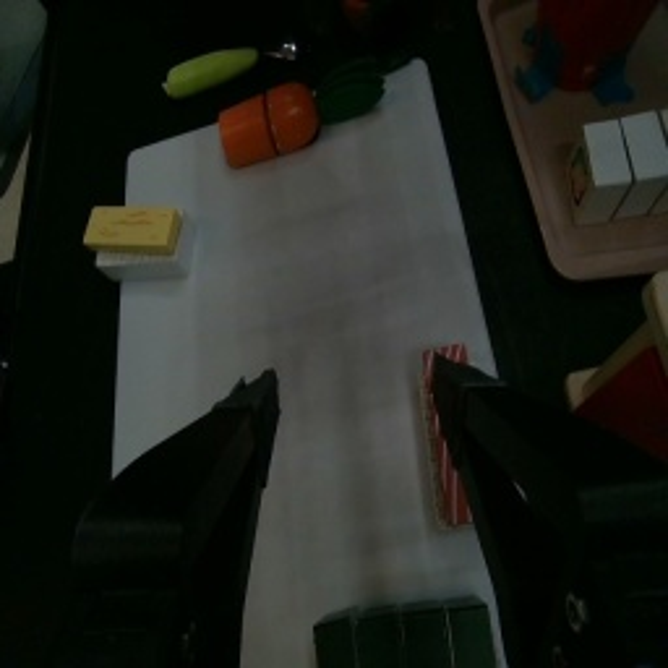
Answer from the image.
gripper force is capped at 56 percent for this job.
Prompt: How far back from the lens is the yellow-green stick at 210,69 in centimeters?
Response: 35.4 cm

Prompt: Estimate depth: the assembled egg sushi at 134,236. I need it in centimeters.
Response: 29.3 cm

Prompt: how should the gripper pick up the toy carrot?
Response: grip it gently across the orange body

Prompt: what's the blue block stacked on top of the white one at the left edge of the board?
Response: the top block is yellow, not blue

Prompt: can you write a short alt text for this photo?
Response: a dim view of a robot gripper over a white board with toy food around its edges.

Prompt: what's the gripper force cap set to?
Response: the gripper force is capped at 56 percent.

